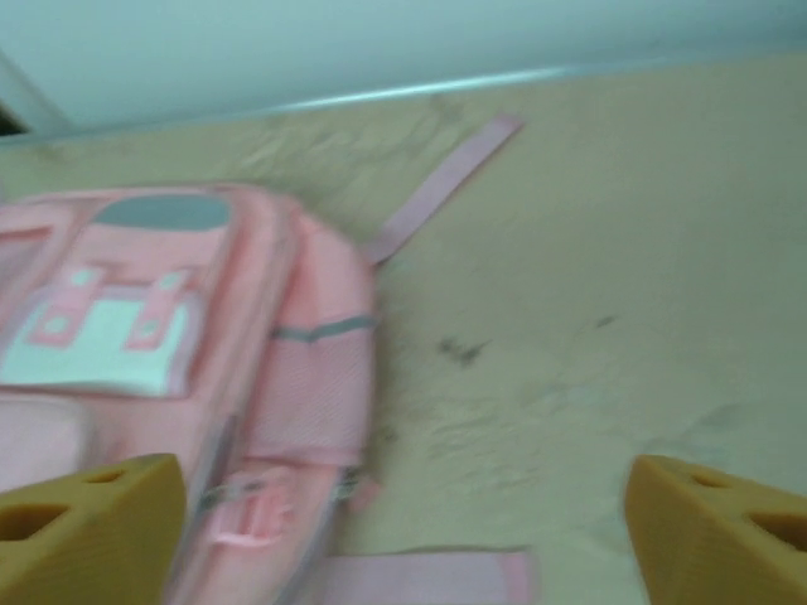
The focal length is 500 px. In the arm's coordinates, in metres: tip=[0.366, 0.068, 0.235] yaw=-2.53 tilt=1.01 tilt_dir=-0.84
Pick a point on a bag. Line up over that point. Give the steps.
Bag: at (192, 322)
Where the gripper would land: (480, 555)
Gap right in the image: about -0.152 m
Gap up in the image: about 0.115 m
Image right, in the arm's axes = (cos(yaw), sin(yaw)) = (cos(-2.53), sin(-2.53)) = (-0.819, -0.574)
Image up, in the arm's axes = (-sin(yaw), cos(yaw)) = (0.574, -0.819)
Move = gap right * image right + gap up * image up = -0.152 * (-0.819, -0.574) + 0.115 * (0.574, -0.819) = (0.190, -0.007) m
Goal = tip + move = (0.366, 0.068) + (0.190, -0.007) = (0.556, 0.061) m
Distance to move = sqrt(0.190^2 + (-0.007)^2) = 0.190 m
Already lined up (within 0.02 m)? 0.190 >= 0.02, so no
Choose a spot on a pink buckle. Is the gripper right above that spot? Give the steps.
Pink buckle: at (254, 517)
Where the gripper would land: (480, 555)
Gap right in the image: about -0.108 m
Gap up in the image: about 0.013 m
Image right, in the arm's axes = (cos(yaw), sin(yaw)) = (cos(-2.53), sin(-2.53)) = (-0.819, -0.574)
Image up, in the arm's axes = (-sin(yaw), cos(yaw)) = (0.574, -0.819)
Move = gap right * image right + gap up * image up = -0.108 * (-0.819, -0.574) + 0.013 * (0.574, -0.819) = (0.096, 0.051) m
Goal = tip + move = (0.366, 0.068) + (0.096, 0.051) = (0.462, 0.119) m
Distance to move = sqrt(0.096^2 + 0.051^2) = 0.109 m
Lined up (within 0.02 m)? 0.109 >= 0.02, so no
